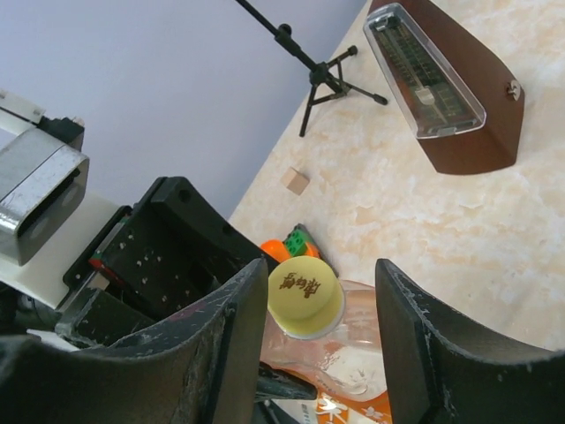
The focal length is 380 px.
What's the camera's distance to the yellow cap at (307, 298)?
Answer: Somewhere near 14.3 centimetres.
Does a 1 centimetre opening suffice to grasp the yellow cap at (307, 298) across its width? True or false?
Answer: False.
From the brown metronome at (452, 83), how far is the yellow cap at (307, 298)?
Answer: Estimated: 27.1 centimetres.
